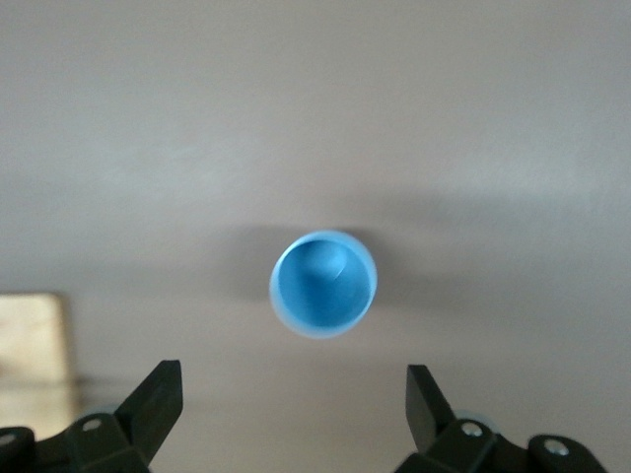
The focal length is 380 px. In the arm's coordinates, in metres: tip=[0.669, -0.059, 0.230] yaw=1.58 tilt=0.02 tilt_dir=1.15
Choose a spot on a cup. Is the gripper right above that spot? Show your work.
Cup: pixel (324, 283)
Spot straight below the gripper: (305, 280)
Offset right in the image ≈ 0.020 m
Offset up in the image ≈ -0.003 m
Image right, in the arm's axes = (cos(yaw), sin(yaw)) = (cos(1.58), sin(1.58)) = (-0.009, 1.000)
Image up, in the arm's axes = (-sin(yaw), cos(yaw)) = (-1.000, -0.009)
Move = offset right * image right + offset up * image up = 0.020 * (-0.009, 1.000) + (-0.003) * (-1.000, -0.009) = (0.003, 0.020) m
Goal = tip + move = (0.669, -0.059) + (0.003, 0.020) = (0.672, -0.039) m
Length of the move = sqrt(0.003^2 + 0.020^2) = 0.02022 m
Lined up (within 0.02 m)? 0.02022 >= 0.02, so no
